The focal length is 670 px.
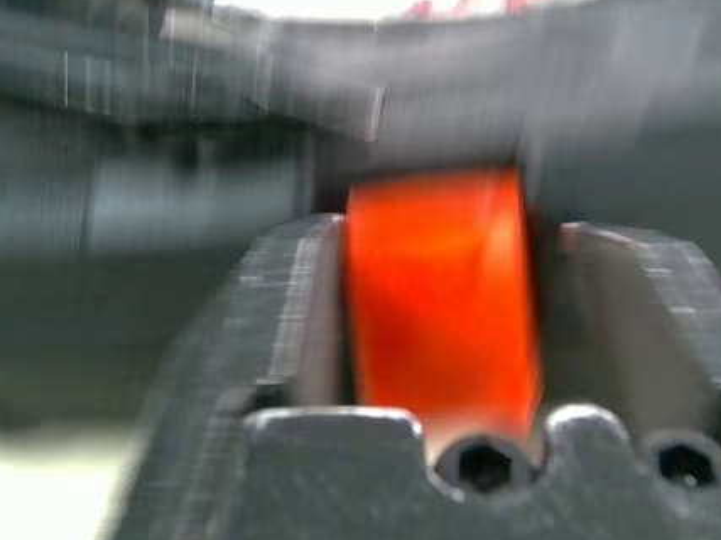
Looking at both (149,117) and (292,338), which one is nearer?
(292,338)

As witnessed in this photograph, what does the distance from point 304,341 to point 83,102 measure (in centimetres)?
6.7

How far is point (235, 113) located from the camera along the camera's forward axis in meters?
0.11

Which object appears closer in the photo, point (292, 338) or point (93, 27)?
point (292, 338)

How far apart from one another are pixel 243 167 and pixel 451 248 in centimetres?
4.0

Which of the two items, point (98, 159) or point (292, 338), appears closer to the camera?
point (292, 338)

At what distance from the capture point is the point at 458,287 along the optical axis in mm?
103

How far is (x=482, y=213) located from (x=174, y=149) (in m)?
0.06

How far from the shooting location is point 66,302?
4.91 inches

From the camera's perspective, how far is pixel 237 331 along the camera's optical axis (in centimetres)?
7.0

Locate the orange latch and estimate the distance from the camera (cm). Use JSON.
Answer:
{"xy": [441, 306], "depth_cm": 10.4}

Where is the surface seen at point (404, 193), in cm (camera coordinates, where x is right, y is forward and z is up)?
(0.8, 11.4, 1.3)

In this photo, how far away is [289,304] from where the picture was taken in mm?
73

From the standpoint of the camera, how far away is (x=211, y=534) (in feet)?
0.16

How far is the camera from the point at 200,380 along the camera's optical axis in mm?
66

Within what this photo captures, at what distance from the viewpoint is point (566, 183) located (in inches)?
4.16

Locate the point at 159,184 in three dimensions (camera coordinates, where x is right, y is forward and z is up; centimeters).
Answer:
(-3.5, 11.8, 1.5)

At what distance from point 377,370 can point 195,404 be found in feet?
0.16
